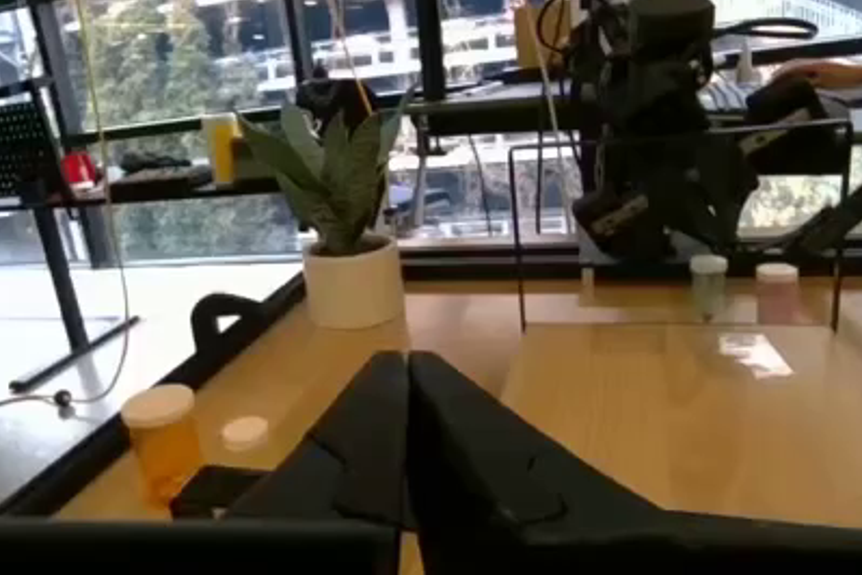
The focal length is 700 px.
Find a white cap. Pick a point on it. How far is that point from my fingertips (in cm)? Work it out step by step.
Where the fingertips would meet: pixel (407, 389), depth ≈ 11.0 cm
White cap: pixel (160, 403), depth ≈ 43.7 cm
Ahead = object depth − fingertip depth = 43.7 − 11.0 = 32.7 cm
Right of the fingertips ≈ -12.4 cm
Down from the fingertips ≈ 6.6 cm
Straight-line distance = √(ahead² + right² + down²) = √(32.7² + (-12.4)² + 6.6²) = 35.6 cm
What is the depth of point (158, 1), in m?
3.095
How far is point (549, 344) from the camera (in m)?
0.463
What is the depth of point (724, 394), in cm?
37.7
